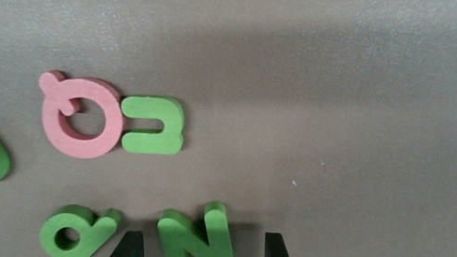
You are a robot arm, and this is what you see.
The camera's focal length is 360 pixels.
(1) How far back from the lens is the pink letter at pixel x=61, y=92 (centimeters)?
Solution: Roughly 13.9 centimetres.
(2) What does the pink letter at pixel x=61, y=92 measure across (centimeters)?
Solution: Best guess: 3.2 centimetres.
